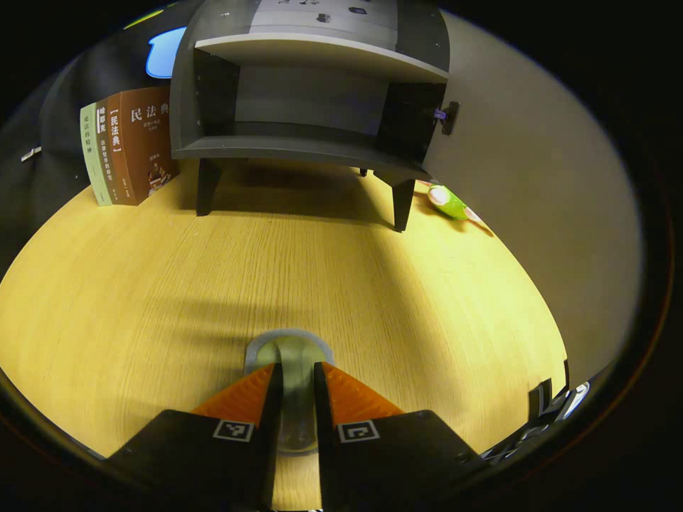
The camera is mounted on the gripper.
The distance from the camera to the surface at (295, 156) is 9.7 inches.
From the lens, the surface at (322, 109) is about 16.9 inches away.
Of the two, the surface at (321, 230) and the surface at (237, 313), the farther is the surface at (321, 230).
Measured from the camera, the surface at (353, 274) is 11.2 inches away.
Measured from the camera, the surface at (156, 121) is 10.1 inches away.
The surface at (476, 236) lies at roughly 17.9 inches from the camera.
